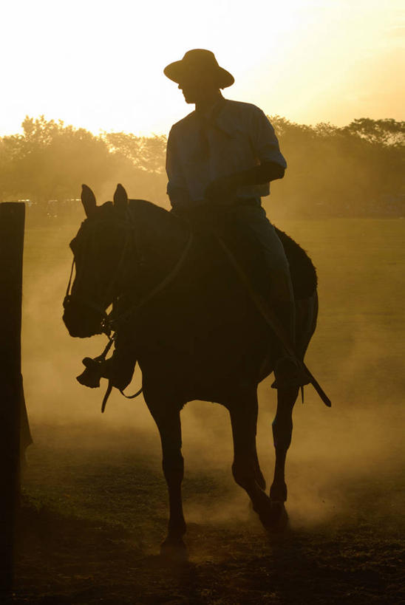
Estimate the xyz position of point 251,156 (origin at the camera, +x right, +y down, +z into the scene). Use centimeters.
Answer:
(35, -104, 1298)

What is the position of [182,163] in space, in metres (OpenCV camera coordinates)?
(-0.14, -1.00, 13.08)

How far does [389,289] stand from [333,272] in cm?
1183

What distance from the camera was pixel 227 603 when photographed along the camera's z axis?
10609 millimetres

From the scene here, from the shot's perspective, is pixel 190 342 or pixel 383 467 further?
pixel 383 467

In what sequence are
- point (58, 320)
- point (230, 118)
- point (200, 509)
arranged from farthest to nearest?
point (58, 320) → point (200, 509) → point (230, 118)

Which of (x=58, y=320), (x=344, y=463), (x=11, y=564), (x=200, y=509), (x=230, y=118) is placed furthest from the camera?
(x=58, y=320)

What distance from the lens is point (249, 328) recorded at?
1252 centimetres

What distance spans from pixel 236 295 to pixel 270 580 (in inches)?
78.8

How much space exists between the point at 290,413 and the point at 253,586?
4492mm

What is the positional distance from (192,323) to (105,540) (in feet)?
6.44

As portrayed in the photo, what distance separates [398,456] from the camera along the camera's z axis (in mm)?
18141

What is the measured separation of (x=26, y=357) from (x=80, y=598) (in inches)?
852

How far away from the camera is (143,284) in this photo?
11422 millimetres

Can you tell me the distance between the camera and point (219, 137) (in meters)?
12.9

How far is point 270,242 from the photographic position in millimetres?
12844

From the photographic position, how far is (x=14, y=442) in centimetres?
1046

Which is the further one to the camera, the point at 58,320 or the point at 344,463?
the point at 58,320

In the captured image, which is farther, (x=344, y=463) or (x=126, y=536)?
(x=344, y=463)

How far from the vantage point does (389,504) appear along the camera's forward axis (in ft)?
49.1

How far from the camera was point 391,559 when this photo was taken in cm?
1218

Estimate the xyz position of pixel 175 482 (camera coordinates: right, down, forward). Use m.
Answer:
(-0.19, 1.26, 12.77)

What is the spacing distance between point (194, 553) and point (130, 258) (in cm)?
256
